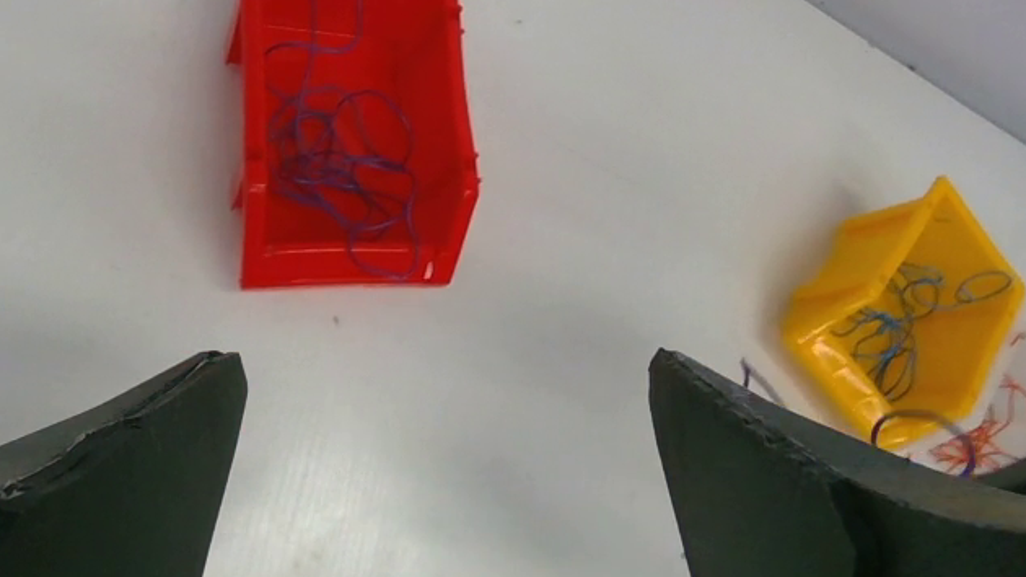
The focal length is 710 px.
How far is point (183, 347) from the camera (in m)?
0.377
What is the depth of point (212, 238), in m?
0.394
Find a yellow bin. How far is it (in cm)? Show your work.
Location: (846, 290)
Edge pixels: (838, 227), (973, 413)
Span in the image = sqrt((973 - 838)^2 + (413 - 227)^2) = 230 px
True span ≈ 17.0 cm
Depth = focal length * true span / span in the image = 710 * 17.0 / 230 = 52.5 cm
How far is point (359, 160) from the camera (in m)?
0.430
